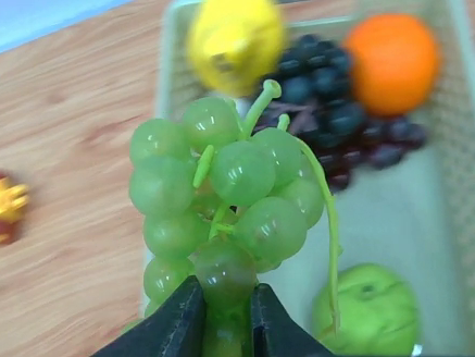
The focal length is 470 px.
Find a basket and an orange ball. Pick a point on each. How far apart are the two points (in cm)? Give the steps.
Basket: at (425, 216), depth ≈ 34.6 cm
Orange ball: at (390, 44), depth ≈ 32.2 cm
Difference in the image plane ≈ 12.3 cm
Depth difference = 34.6 − 32.2 = 2.4 cm
Straight-line distance = √(difference in the image plane² + depth difference²) = √(12.3² + 2.4²) = 12.5 cm
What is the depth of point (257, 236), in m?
0.130
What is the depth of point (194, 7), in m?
0.355
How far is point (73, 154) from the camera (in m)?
0.422
